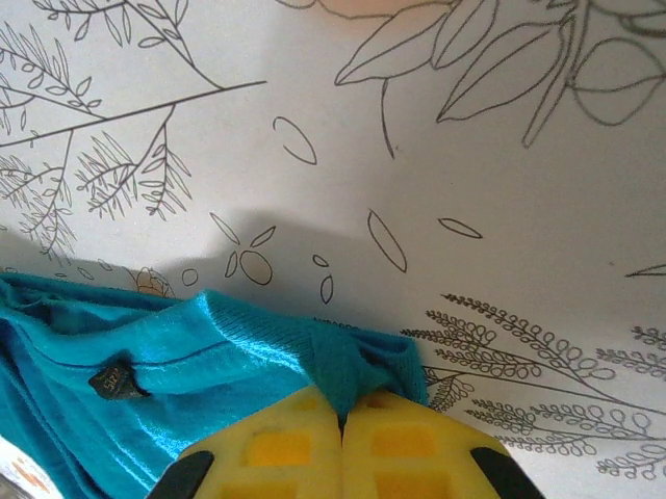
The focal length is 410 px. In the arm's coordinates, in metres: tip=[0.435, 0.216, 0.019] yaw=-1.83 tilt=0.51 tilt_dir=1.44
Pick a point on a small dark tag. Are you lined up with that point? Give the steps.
Small dark tag: pixel (113, 382)
Spot straight below the gripper: (353, 385)
Error right in the picture ≈ -0.070 m
Error up in the picture ≈ -0.017 m
Picture right, in the arm's axes = (cos(yaw), sin(yaw)) = (cos(-1.83), sin(-1.83)) = (-0.256, -0.967)
Picture up, in the arm's axes = (-sin(yaw), cos(yaw)) = (0.967, -0.256)
Move = error right × picture right + error up × picture up = -0.070 × (-0.256, -0.967) + (-0.017) × (0.967, -0.256) = (0.001, 0.072) m
Goal = tip + move = (0.435, 0.216) + (0.001, 0.072) = (0.436, 0.288) m
Distance to move = √(0.001² + 0.072²) = 0.072 m
Lined up (within 0.02 m)? 0.072 ≥ 0.02, so no
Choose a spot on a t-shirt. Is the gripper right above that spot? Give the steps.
T-shirt: pixel (208, 352)
Spot straight below the gripper: (353, 385)
Error right in the picture ≈ -0.037 m
Error up in the picture ≈ 0.003 m
Picture right, in the arm's axes = (cos(yaw), sin(yaw)) = (cos(-1.83), sin(-1.83)) = (-0.256, -0.967)
Picture up, in the arm's axes = (-sin(yaw), cos(yaw)) = (0.967, -0.256)
Move = error right × picture right + error up × picture up = -0.037 × (-0.256, -0.967) + 0.003 × (0.967, -0.256) = (0.012, 0.035) m
Goal = tip + move = (0.435, 0.216) + (0.012, 0.035) = (0.447, 0.251) m
Distance to move = √(0.012² + 0.035²) = 0.037 m
Lined up (within 0.02 m)? 0.037 ≥ 0.02, so no
